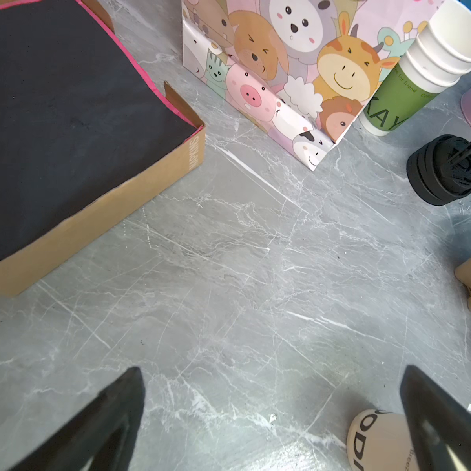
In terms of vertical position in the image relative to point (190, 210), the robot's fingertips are further down.
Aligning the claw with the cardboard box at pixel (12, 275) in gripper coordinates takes 19.1 centimeters to the left and 2.5 centimeters down.
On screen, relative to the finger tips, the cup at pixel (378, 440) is lower.
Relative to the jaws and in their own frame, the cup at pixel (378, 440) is 8.9 centimeters to the right, 16.4 centimeters down and 6.4 centimeters forward.
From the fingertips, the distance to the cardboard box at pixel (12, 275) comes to 21.5 centimeters.
